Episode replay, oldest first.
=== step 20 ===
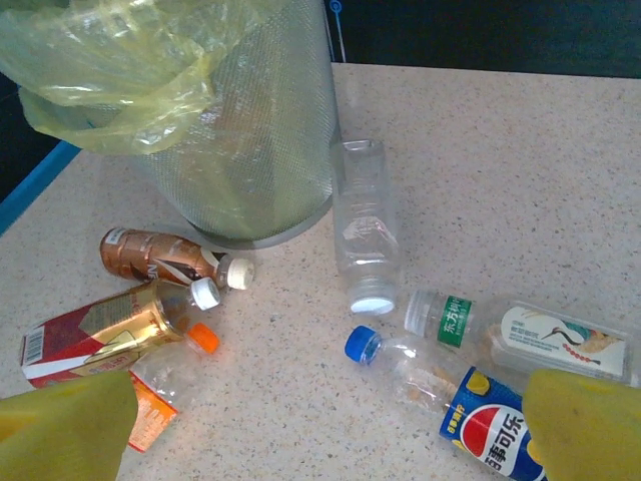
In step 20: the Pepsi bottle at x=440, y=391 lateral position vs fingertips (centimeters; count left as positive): -8.4
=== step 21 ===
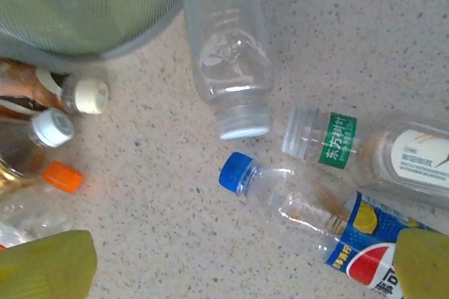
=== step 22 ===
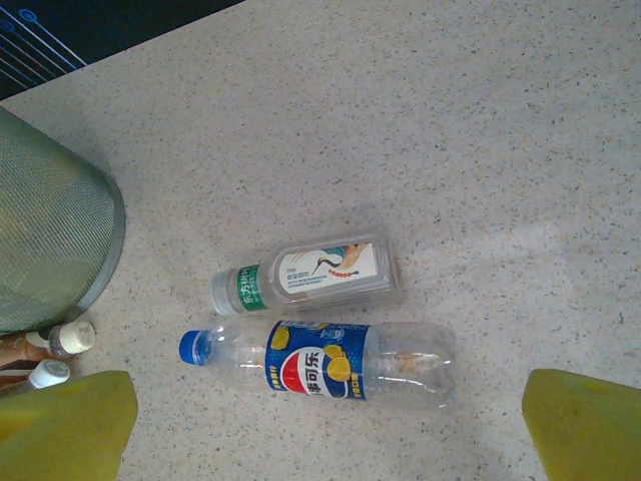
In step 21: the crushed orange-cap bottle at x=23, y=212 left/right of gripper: left
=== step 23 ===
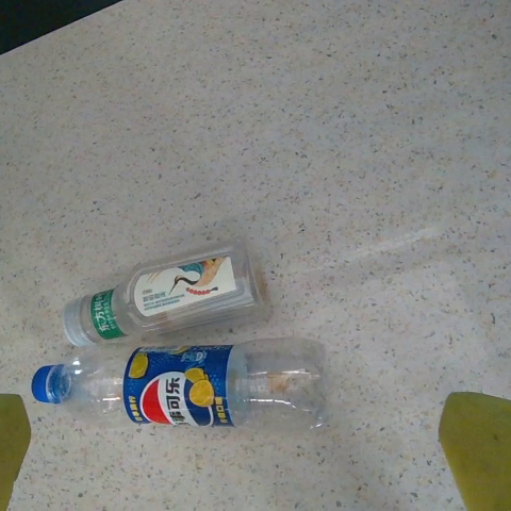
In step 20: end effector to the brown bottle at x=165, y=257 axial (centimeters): 28.6
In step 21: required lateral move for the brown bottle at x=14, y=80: left
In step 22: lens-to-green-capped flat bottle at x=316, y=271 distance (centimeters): 30.3
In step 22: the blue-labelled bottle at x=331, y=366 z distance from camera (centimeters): 28.1
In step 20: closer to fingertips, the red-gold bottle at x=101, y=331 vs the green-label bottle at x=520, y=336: green-label bottle
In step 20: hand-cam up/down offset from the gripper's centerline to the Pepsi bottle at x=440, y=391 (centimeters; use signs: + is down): +14.7
